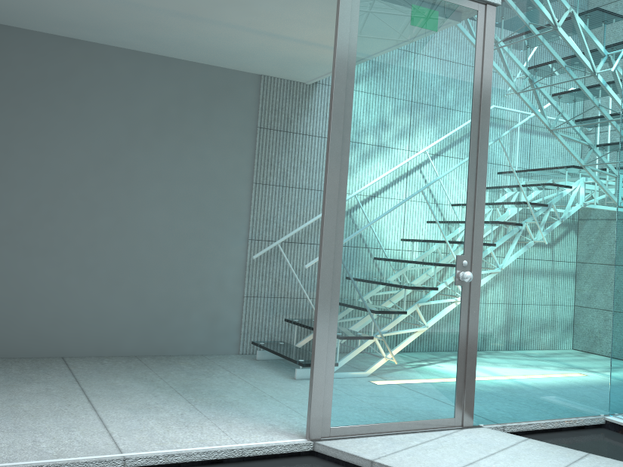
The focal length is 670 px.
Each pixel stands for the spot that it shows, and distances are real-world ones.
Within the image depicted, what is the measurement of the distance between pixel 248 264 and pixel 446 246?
78.5 inches

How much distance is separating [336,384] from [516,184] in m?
1.34

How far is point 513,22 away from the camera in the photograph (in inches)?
129

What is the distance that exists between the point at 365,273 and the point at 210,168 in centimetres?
207

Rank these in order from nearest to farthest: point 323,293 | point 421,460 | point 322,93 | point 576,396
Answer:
1. point 421,460
2. point 323,293
3. point 576,396
4. point 322,93

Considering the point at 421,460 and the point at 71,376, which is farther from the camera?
the point at 71,376

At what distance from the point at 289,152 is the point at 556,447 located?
2.78m

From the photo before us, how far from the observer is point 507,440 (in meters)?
2.99

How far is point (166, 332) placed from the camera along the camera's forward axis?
455 cm

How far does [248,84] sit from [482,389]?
2.70m

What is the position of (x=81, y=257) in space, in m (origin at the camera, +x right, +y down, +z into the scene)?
(-1.45, 0.15, 4.30)

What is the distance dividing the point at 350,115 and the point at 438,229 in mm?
685

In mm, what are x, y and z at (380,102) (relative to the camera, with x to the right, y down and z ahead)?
(306, -585, 2943)

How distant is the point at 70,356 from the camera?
4.29 metres

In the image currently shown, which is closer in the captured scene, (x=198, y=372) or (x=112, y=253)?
(x=198, y=372)

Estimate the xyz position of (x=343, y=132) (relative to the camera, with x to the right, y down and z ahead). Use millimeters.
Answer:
(137, -436, 2860)

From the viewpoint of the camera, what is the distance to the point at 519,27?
3.29 m

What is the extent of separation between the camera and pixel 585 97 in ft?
11.5

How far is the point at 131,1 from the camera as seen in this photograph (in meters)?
3.46

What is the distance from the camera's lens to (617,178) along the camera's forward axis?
3618 millimetres

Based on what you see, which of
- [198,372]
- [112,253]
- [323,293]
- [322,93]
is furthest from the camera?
[322,93]

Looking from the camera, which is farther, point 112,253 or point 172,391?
point 112,253

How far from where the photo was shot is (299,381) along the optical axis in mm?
3988
